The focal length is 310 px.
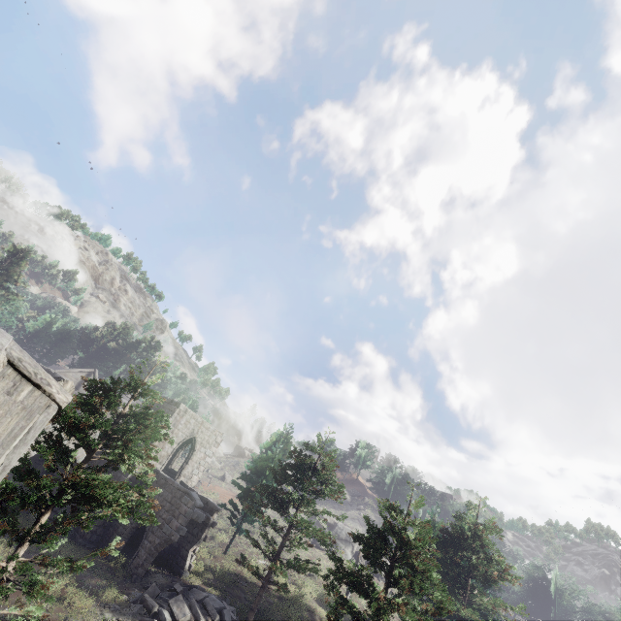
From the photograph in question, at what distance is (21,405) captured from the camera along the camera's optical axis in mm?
7691

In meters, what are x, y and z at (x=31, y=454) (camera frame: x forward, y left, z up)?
(18.98, 17.06, -8.81)

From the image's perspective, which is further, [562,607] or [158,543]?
[562,607]

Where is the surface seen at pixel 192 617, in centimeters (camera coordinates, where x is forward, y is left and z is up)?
(1532, 582, -1515)

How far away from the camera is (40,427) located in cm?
798

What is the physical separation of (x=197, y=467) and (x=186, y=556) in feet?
21.1

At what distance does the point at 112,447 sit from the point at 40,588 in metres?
3.91

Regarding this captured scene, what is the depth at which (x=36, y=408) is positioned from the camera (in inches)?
312

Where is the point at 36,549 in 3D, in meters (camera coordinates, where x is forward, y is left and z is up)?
(16.59, 14.65, -12.78)

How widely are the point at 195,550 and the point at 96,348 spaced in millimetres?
44526

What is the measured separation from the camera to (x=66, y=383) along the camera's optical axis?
8.55 metres

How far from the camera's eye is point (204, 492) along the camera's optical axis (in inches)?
1715

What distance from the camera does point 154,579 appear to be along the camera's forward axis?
1803 centimetres

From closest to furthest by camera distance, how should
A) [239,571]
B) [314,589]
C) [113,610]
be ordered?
[113,610] → [239,571] → [314,589]

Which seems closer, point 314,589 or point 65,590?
point 65,590

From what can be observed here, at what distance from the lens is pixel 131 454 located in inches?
428

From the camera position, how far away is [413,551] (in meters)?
13.6

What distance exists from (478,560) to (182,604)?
1723cm

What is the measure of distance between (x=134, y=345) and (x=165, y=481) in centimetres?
4080

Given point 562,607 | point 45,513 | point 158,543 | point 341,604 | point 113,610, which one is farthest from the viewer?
point 562,607

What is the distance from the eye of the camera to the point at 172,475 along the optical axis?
25.3m

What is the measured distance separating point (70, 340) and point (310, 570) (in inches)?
2269

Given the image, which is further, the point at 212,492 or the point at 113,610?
the point at 212,492
